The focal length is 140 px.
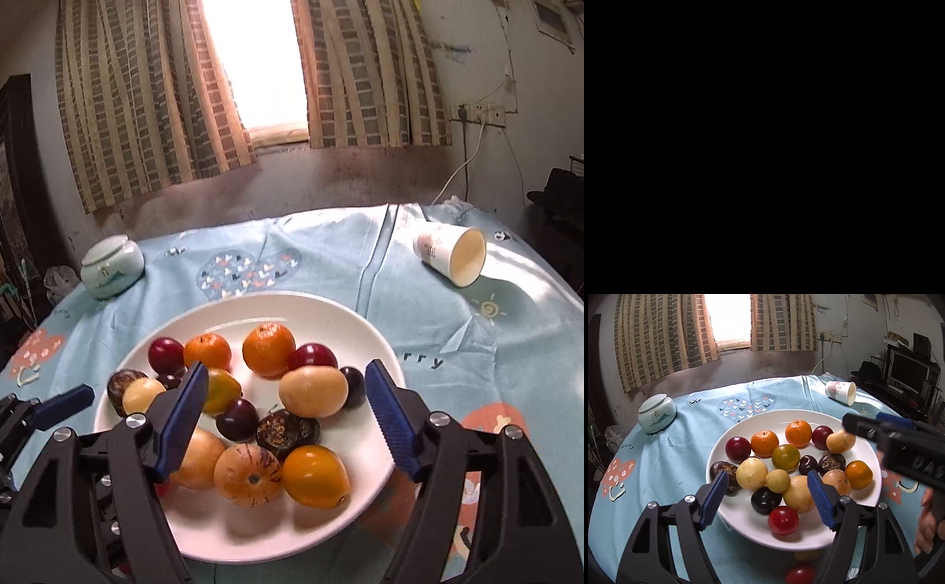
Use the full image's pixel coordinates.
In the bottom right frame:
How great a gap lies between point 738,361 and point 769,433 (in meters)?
0.854

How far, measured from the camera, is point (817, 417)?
0.274 meters

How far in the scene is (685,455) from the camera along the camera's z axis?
24.5 cm

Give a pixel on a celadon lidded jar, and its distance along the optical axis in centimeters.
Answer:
(656, 413), 29.7 centimeters

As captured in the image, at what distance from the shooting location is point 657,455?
247mm

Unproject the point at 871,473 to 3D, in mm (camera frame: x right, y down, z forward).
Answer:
(139, 48, 146)

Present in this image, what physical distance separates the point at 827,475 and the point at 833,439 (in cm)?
6.1

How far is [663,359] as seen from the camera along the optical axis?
0.608 m

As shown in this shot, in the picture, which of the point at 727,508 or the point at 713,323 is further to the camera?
the point at 713,323

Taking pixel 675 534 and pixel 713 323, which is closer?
pixel 675 534

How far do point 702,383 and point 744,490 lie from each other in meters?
0.962

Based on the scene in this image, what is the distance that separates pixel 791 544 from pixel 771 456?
14.3cm

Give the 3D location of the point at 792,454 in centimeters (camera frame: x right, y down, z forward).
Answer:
(3.4, 2.0, 18.6)

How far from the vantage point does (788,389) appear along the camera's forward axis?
452mm

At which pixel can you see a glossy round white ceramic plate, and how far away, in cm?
(730,518), 12.5 cm

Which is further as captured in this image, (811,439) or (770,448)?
(811,439)

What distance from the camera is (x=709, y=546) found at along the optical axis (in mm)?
124

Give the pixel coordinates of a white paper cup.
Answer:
[841, 392]

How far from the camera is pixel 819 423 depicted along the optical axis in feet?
0.890

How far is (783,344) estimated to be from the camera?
0.713 meters
